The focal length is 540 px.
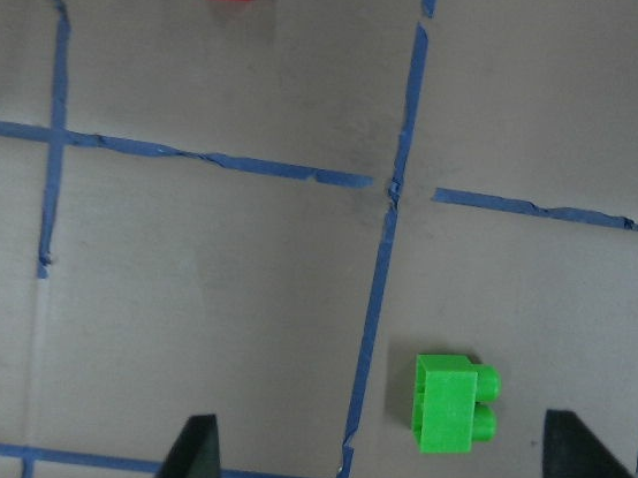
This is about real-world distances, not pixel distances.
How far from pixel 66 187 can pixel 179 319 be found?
122mm

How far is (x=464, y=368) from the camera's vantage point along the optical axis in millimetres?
383

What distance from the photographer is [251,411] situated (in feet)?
1.356

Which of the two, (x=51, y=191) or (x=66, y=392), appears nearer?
(x=51, y=191)

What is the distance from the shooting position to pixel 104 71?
14.49 inches

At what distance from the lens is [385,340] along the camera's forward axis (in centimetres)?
40.5

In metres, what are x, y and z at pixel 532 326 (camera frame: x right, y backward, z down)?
(0.163, -0.405, 0.067)

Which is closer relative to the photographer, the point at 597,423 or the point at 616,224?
the point at 616,224

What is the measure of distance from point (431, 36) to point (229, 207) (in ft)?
0.608

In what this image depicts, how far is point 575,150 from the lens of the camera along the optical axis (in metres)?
0.382

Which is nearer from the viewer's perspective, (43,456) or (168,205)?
(168,205)

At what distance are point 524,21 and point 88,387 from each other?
16.23 inches

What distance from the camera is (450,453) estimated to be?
1.384ft

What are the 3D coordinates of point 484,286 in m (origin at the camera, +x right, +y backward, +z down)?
(0.124, -0.398, 0.035)

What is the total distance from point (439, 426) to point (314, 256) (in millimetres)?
150

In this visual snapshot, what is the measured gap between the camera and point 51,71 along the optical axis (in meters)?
0.367

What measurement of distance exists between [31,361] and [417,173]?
315mm

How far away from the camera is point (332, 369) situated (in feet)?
1.340

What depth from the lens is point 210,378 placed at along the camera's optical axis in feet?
1.339

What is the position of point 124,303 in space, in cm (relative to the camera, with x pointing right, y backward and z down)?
(-14.1, -39.7, 4.7)

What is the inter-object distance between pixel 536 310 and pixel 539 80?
0.557 feet
